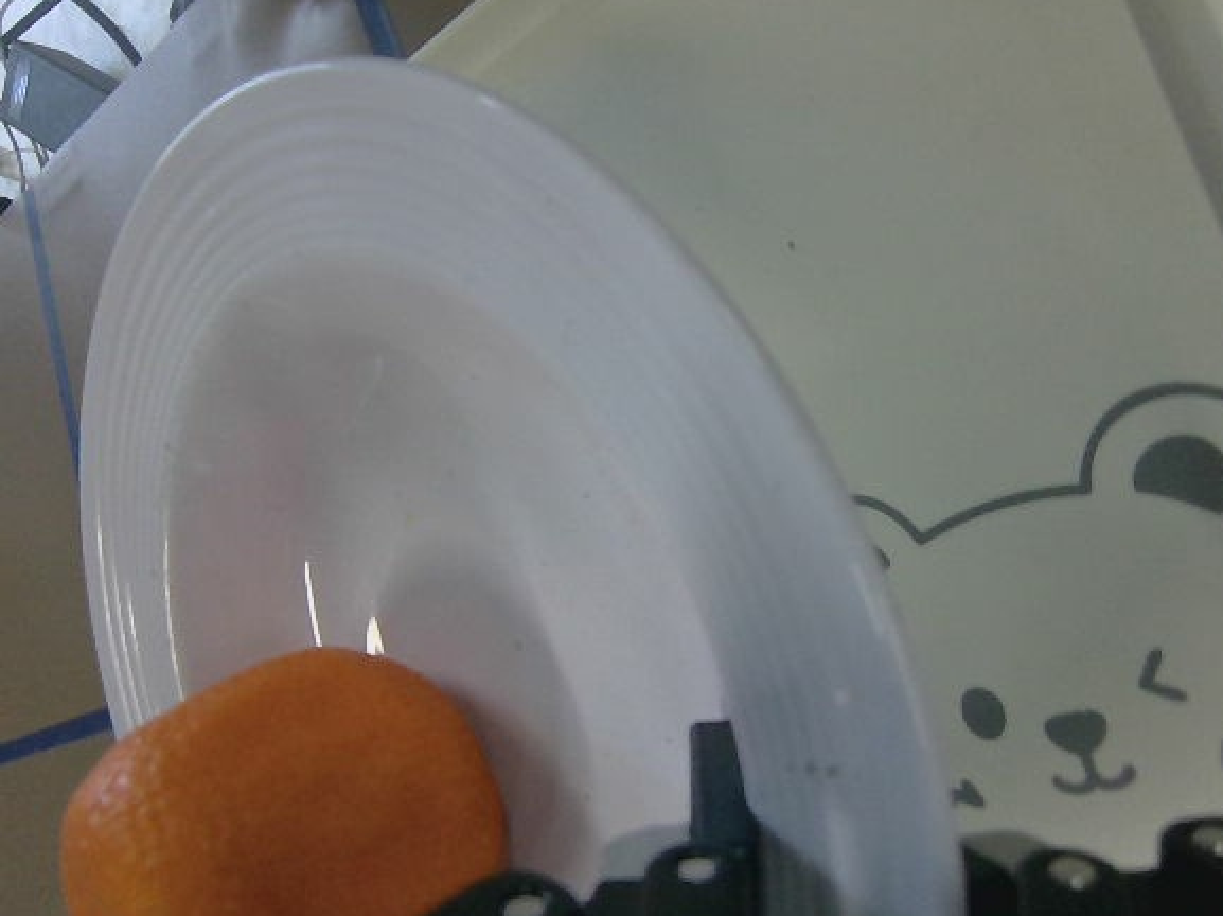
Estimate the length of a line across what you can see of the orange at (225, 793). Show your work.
Actual size ≈ 6.9 cm
Edges: (77, 793), (497, 793)
Size in the image = 497 − 77 = 420 px
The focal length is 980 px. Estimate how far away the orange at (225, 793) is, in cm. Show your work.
Depth = focal length × actual size ÷ size in the image = 980 × 6.9 ÷ 420 = 16.1 cm
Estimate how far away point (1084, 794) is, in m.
0.19
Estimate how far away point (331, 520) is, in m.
0.19
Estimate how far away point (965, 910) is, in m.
0.10
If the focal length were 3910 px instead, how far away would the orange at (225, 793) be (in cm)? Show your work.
Depth = focal length × actual size ÷ size in the image = 3910 × 6.9 ÷ 420 = 64.2 cm
